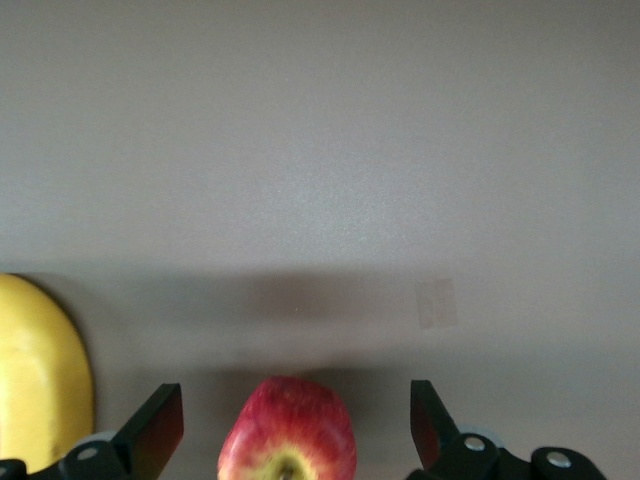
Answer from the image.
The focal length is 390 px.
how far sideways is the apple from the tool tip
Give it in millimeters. left by 6
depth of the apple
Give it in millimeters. 172
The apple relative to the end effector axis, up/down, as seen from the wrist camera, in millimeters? down by 26
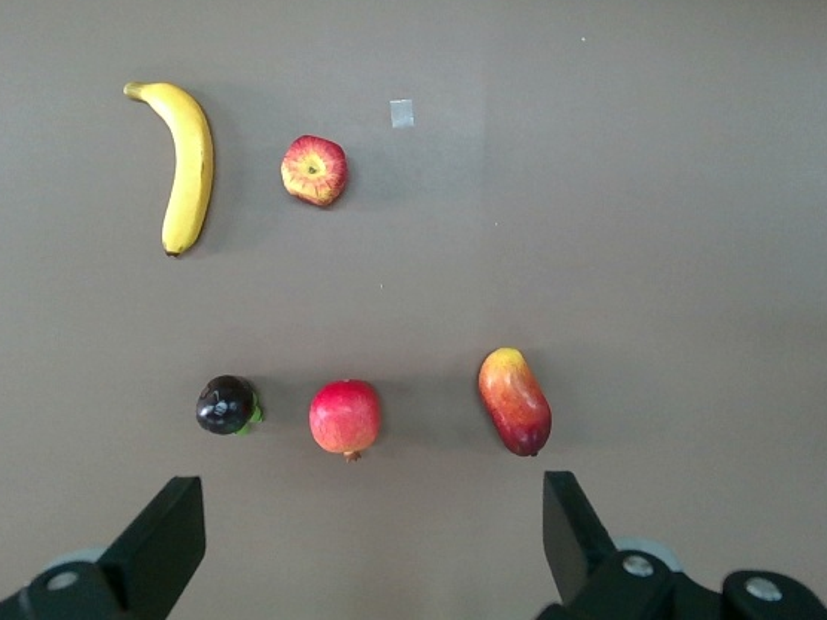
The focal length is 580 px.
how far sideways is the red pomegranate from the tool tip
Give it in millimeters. left by 61
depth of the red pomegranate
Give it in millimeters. 598
